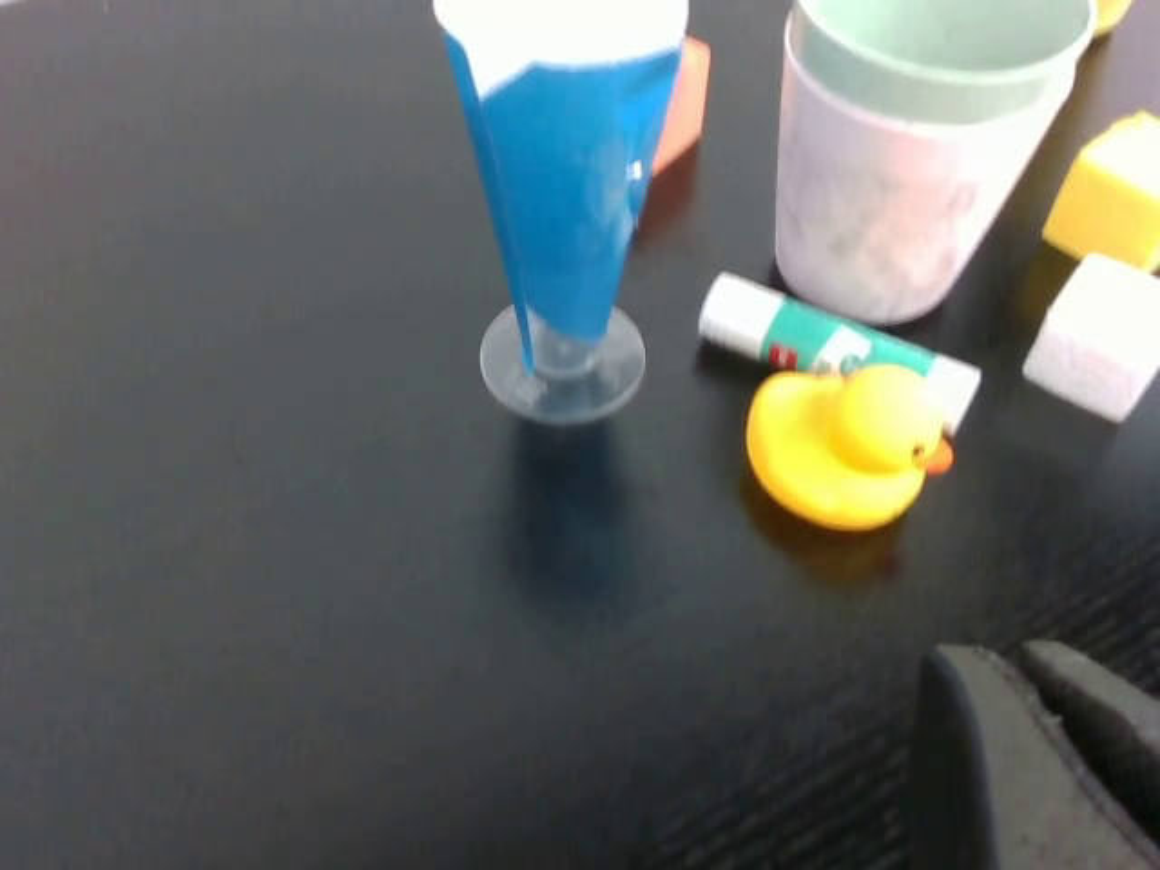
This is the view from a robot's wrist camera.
| the rubber duck located at [841, 446]_width | 5 cm |
| the rubber duck located at [841, 446] to the glue stick located at [834, 343] straight line | 5 cm |
| the glue stick located at [834, 343] depth from viewpoint | 32 cm |
